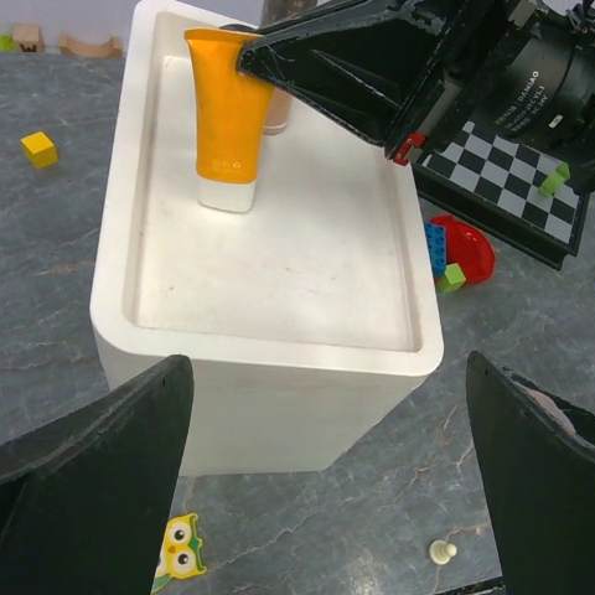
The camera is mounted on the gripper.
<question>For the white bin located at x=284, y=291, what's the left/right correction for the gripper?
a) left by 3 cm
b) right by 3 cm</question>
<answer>a)</answer>
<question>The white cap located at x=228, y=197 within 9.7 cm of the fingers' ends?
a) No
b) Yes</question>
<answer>a)</answer>
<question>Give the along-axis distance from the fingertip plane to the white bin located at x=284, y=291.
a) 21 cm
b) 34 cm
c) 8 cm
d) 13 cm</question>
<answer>d)</answer>
